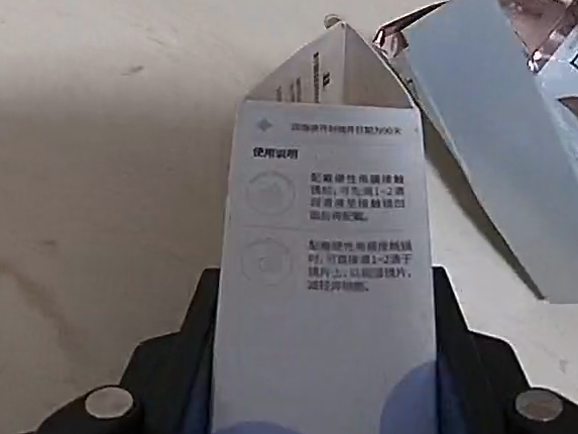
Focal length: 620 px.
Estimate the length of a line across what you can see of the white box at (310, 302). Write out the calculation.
True span ~ 3.4 cm
Edges: (219, 298), (432, 308)
Span in the image = sqrt((432 - 219)**2 + (308 - 298)**2) = 213 px
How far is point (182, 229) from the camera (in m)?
0.152
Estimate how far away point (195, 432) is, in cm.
7.9
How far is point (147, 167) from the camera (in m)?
0.159
